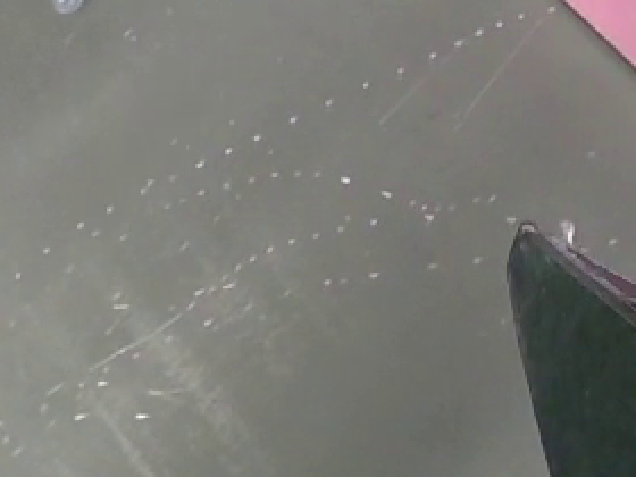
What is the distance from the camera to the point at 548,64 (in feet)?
1.09

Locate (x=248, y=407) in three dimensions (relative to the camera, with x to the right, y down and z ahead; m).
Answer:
(-0.025, 0.059, 0.320)

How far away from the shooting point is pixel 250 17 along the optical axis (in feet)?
1.14

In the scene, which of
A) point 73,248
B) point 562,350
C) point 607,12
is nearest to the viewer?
point 562,350

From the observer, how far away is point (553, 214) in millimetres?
324

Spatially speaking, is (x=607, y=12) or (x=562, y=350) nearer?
(x=562, y=350)

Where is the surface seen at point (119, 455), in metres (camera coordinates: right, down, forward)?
(-0.071, 0.076, 0.321)

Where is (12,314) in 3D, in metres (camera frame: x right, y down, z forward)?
(-0.115, 0.028, 0.333)

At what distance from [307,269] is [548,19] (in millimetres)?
132

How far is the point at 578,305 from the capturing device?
124 millimetres

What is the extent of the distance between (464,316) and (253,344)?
0.247 ft

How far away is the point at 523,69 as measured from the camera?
33.4cm

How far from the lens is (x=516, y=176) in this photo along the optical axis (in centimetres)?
32.7

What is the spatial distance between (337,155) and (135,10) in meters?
0.10

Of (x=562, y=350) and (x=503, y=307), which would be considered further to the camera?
(x=503, y=307)

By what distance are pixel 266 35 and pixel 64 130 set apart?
8.8cm

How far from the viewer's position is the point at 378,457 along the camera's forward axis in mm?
314

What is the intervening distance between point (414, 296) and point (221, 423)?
0.08m

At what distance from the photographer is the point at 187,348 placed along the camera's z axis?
0.33 metres

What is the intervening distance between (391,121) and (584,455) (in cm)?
22.3

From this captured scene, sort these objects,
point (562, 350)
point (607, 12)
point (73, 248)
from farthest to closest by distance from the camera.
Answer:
point (73, 248), point (607, 12), point (562, 350)

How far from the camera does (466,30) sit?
33.8 centimetres
